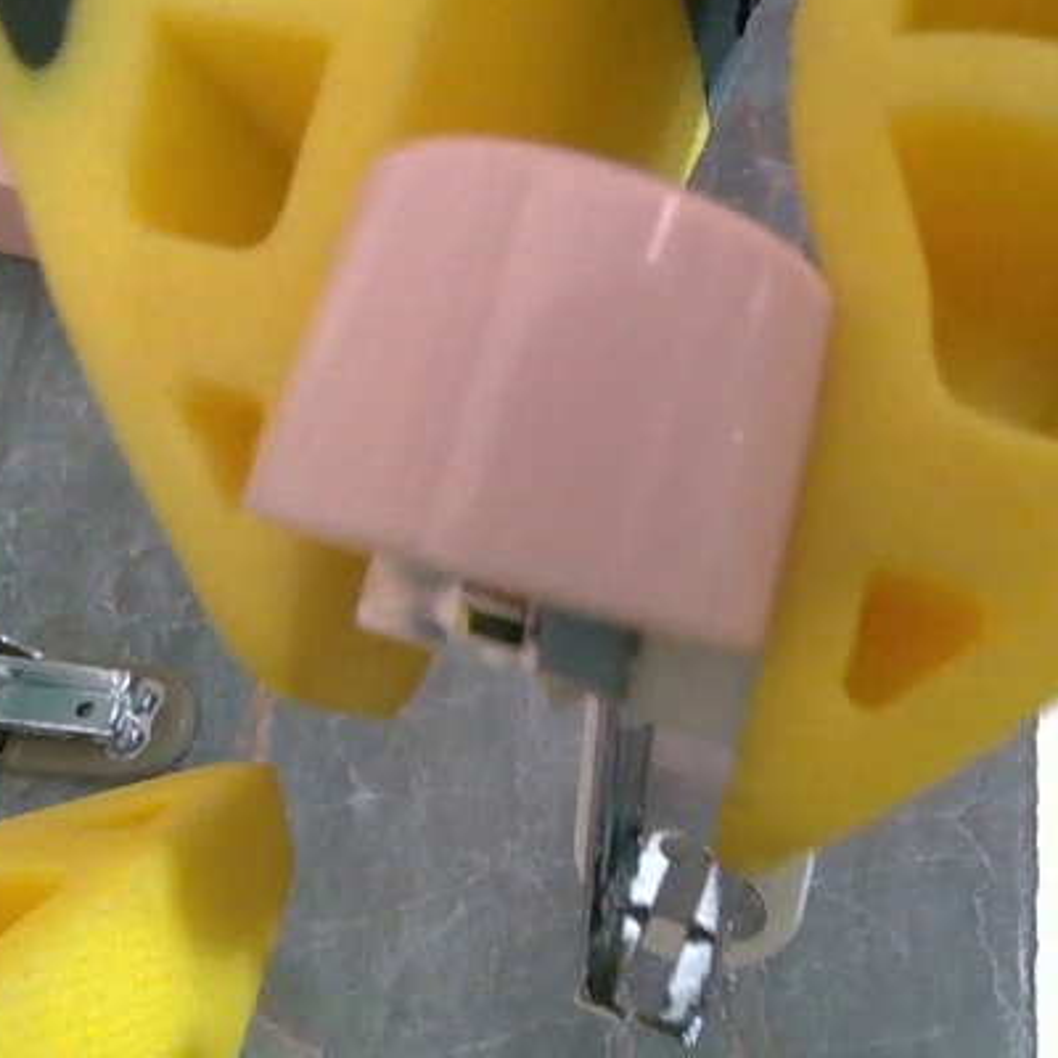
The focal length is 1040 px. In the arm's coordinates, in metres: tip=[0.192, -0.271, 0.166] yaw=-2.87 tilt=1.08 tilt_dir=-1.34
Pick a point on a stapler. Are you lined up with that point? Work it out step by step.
Stapler: pixel (538, 387)
Going straight down, the gripper lands at: (680, 810)
Error right in the image ~ -0.008 m
Error up in the image ~ -0.005 m (measured in the arm's xy plane; from this camera angle, the point appears above the landing spot)
Image right, in the arm's axes = (cos(yaw), sin(yaw)) = (cos(-2.87), sin(-2.87)) = (-0.963, -0.268)
Image up, in the arm's axes = (-sin(yaw), cos(yaw)) = (0.268, -0.963)
Move = error right * image right + error up * image up = -0.008 * (-0.963, -0.268) + (-0.005) * (0.268, -0.963) = (0.006, 0.007) m
Target = tip + move = (0.192, -0.271) + (0.006, 0.007) = (0.198, -0.264) m
Distance to move = sqrt(0.006**2 + 0.007**2) = 0.009 m
Lined up (within 0.02 m)? 0.009 < 0.02, so yes
